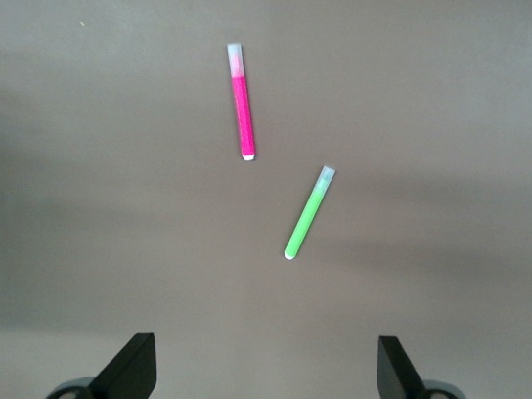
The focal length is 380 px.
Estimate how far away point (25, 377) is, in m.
0.568
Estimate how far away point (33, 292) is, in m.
0.523
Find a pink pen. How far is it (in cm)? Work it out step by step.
Position in the image: (236, 59)
Edge pixels: (234, 44), (249, 160)
Span in pixels = √((249 − 234)² + (160 − 44)²) = 117 px
True span ≈ 13.1 cm
Depth = focal length × true span / span in pixels = 380 × 13.1 / 117 = 42.5 cm
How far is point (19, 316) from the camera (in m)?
0.535
